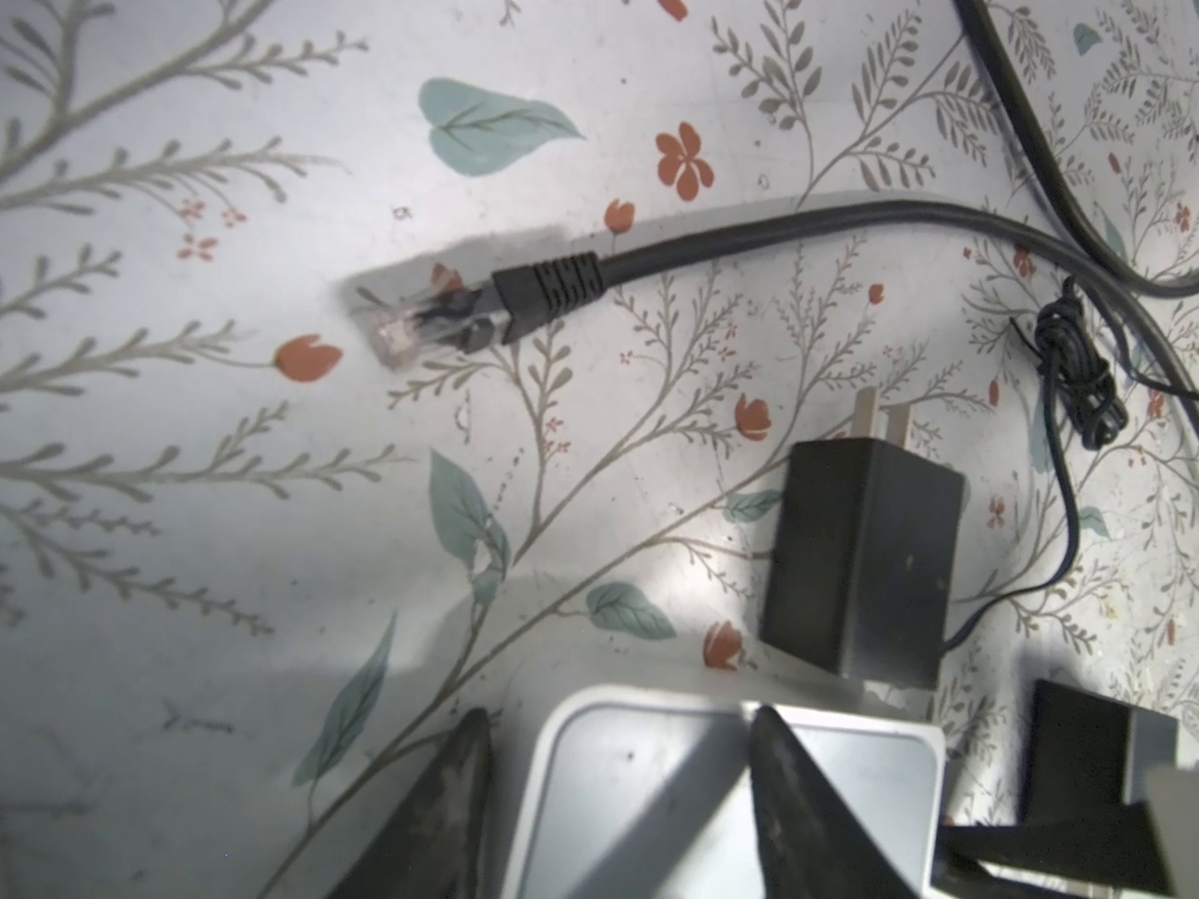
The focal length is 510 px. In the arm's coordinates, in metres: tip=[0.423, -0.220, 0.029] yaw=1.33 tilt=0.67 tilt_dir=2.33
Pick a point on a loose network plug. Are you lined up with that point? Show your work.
Loose network plug: pixel (438, 320)
Going straight down, the gripper lands at: (614, 742)
Gap right in the picture ≈ -0.033 m
Gap up in the picture ≈ 0.071 m
Picture right, in the arm's axes = (cos(yaw), sin(yaw)) = (cos(1.33), sin(1.33)) = (0.238, 0.971)
Picture up, in the arm's axes = (-sin(yaw), cos(yaw)) = (-0.971, 0.238)
Move = gap right × picture right + gap up × picture up = -0.033 × (0.238, 0.971) + 0.071 × (-0.971, 0.238) = (-0.077, -0.015) m
New position = tip + move = (0.423, -0.220) + (-0.077, -0.015) = (0.346, -0.235) m
Length of the move = √((-0.077)² + (-0.015)²) = 0.078 m
Lined up (within 0.02 m)? 0.078 ≥ 0.02, so no
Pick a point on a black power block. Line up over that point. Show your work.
Black power block: pixel (866, 560)
Going straight down, the gripper lands at: (614, 742)
Gap right in the picture ≈ 0.054 m
Gap up in the picture ≈ 0.030 m
Picture right, in the arm's axes = (cos(yaw), sin(yaw)) = (cos(1.33), sin(1.33)) = (0.238, 0.971)
Picture up, in the arm's axes = (-sin(yaw), cos(yaw)) = (-0.971, 0.238)
Move = gap right × picture right + gap up × picture up = 0.054 × (0.238, 0.971) + 0.030 × (-0.971, 0.238) = (-0.016, 0.060) m
New position = tip + move = (0.423, -0.220) + (-0.016, 0.060) = (0.407, -0.160) m
Length of the move = √((-0.016)² + 0.060²) = 0.062 m
Already lined up (within 0.02 m)? 0.062 ≥ 0.02, so no
